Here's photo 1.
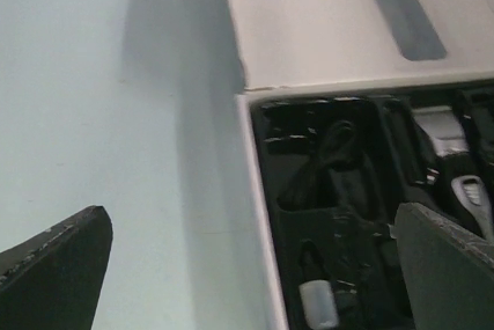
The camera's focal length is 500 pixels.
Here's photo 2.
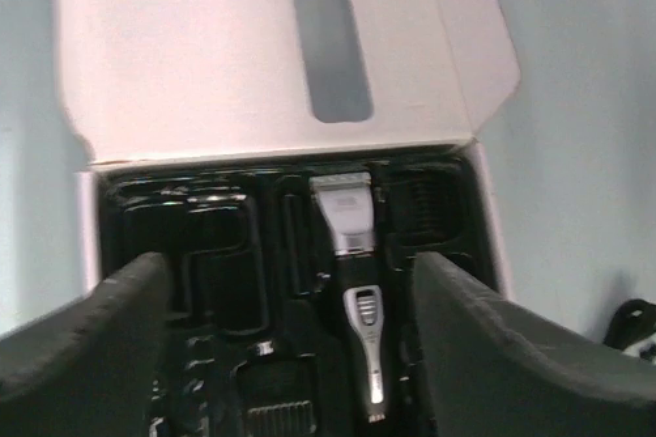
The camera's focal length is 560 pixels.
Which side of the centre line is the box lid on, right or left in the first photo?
right

